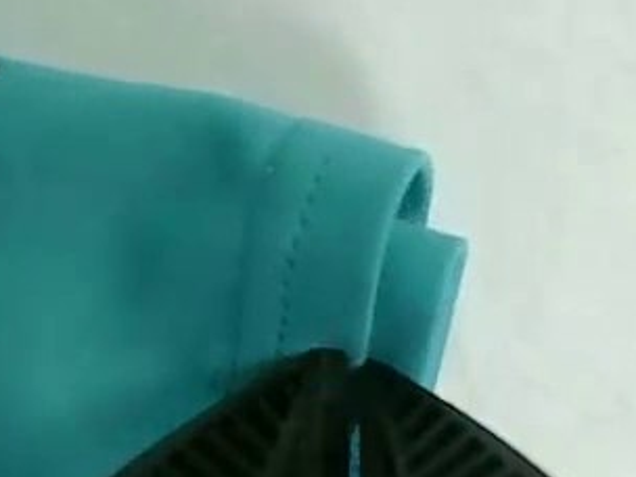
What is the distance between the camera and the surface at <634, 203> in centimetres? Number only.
14.2

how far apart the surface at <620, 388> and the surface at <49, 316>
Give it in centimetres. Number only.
8.8

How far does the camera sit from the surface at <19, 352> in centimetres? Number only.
13.9

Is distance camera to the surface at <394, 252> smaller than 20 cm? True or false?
true

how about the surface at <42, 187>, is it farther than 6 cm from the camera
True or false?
true

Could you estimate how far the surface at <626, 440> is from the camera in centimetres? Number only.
14.9

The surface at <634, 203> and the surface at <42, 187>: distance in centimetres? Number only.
8.7

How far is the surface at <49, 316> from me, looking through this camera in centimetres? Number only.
13.8

